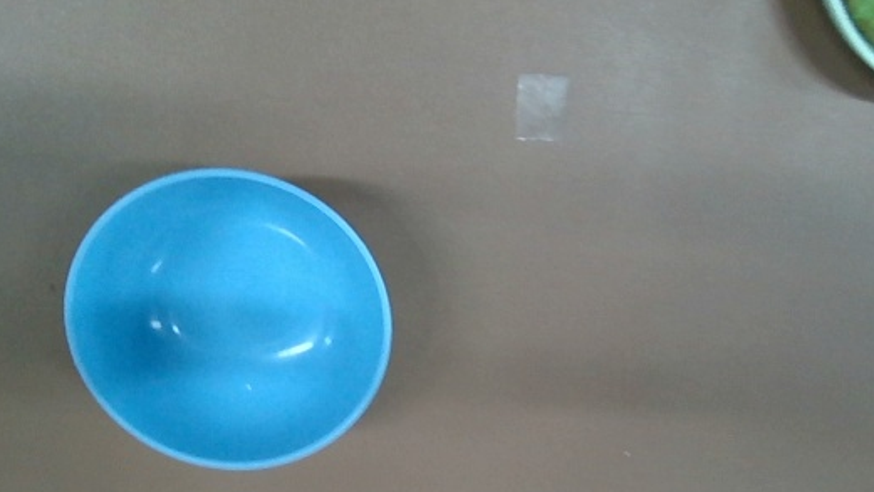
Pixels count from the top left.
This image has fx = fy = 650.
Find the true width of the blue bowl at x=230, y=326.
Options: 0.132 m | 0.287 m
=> 0.132 m
